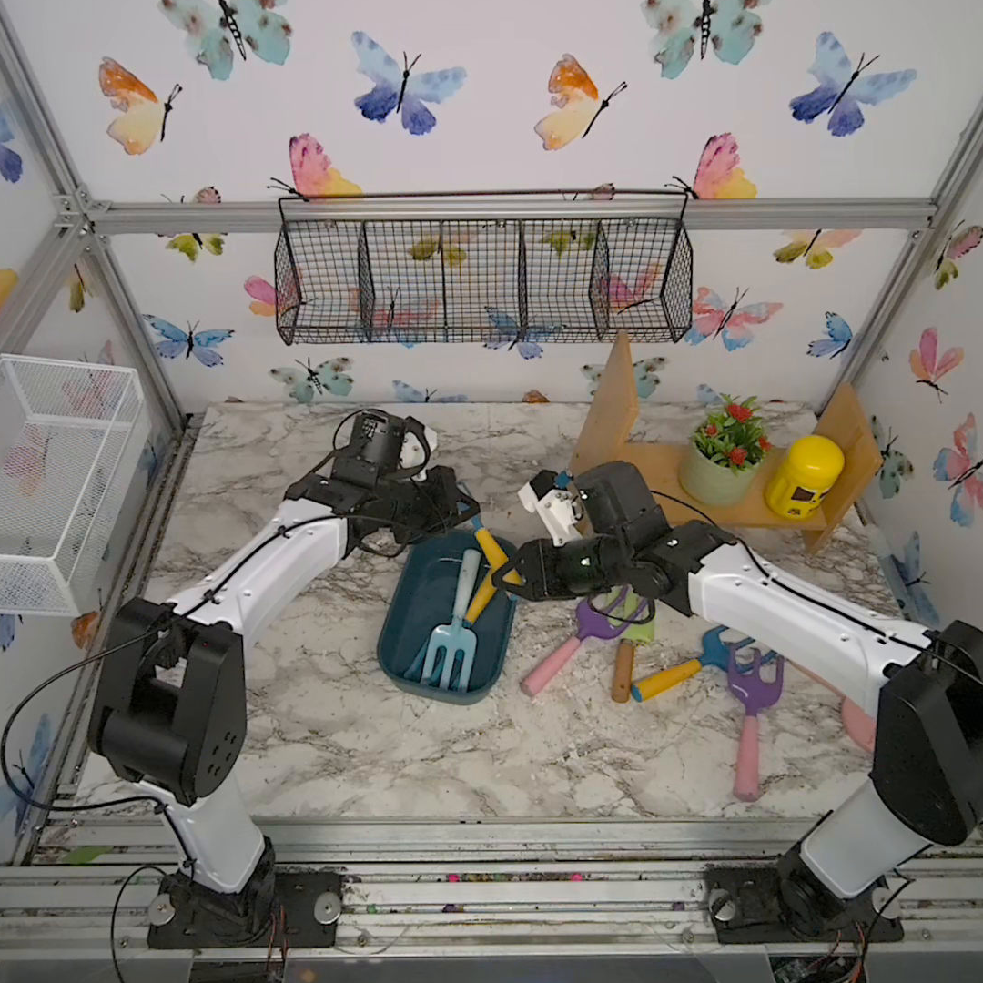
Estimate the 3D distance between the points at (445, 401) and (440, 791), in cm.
67.9
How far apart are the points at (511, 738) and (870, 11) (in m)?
0.954
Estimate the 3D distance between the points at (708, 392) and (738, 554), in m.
0.708
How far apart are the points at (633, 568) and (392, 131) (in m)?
0.648
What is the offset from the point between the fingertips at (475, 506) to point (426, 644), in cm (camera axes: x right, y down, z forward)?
-6.7, 19.2, 5.9
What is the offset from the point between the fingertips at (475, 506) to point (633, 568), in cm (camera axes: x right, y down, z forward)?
14.8, 5.1, -23.1
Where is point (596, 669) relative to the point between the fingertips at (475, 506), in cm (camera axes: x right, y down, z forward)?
16.5, 22.3, 5.2
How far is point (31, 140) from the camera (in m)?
0.852
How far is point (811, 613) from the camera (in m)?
0.525
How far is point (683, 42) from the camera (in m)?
0.816
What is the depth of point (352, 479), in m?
0.709
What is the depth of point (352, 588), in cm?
101.4
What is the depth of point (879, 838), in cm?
55.2
